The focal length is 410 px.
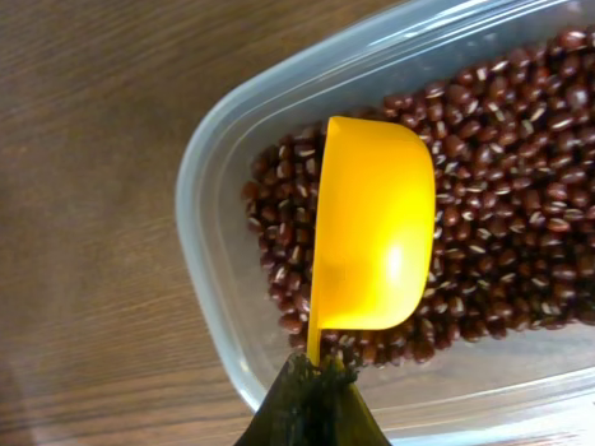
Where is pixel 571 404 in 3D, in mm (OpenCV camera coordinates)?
(119, 79, 172)

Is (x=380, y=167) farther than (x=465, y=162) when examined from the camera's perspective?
No

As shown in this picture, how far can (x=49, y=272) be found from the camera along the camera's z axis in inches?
9.04

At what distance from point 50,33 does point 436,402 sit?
262 mm

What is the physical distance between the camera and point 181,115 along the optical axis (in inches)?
7.95

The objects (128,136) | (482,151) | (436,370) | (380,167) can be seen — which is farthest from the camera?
(128,136)

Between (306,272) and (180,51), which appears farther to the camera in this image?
(180,51)

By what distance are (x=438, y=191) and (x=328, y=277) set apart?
6.6cm

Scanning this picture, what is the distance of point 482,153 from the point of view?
13.9 centimetres

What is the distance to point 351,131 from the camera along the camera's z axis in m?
0.109

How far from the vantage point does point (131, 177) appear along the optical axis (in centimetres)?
21.2

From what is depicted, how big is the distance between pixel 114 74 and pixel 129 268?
0.097 m

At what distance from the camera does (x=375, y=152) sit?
4.21 inches

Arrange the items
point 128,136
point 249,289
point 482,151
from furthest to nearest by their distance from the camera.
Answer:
1. point 128,136
2. point 249,289
3. point 482,151

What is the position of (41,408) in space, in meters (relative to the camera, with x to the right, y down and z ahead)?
(-0.145, 0.105, 0.241)

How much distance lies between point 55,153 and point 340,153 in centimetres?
18.0

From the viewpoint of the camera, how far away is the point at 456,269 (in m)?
0.150

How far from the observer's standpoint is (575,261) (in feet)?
0.431

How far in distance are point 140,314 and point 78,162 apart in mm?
85

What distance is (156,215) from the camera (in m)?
0.211

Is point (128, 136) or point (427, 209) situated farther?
point (128, 136)

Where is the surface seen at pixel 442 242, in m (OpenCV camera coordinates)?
(0.054, 0.007, 0.150)

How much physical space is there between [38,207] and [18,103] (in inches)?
2.17
